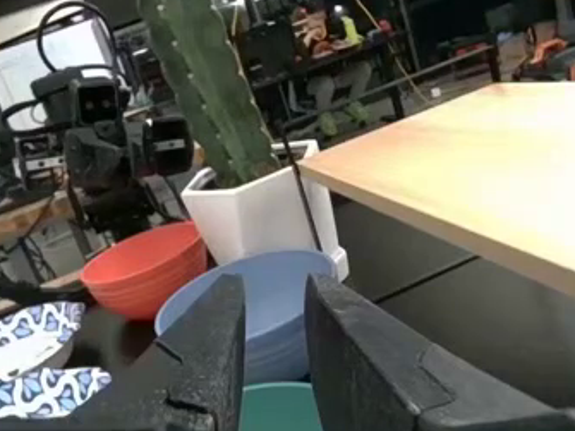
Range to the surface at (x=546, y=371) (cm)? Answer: 36.7 cm
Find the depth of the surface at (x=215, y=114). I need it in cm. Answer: 50.4 cm
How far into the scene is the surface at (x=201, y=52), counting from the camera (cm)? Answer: 48.6 cm
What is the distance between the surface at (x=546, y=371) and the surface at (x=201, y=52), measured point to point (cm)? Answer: 35.9 cm
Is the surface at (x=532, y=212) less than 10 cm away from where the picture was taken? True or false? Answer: false
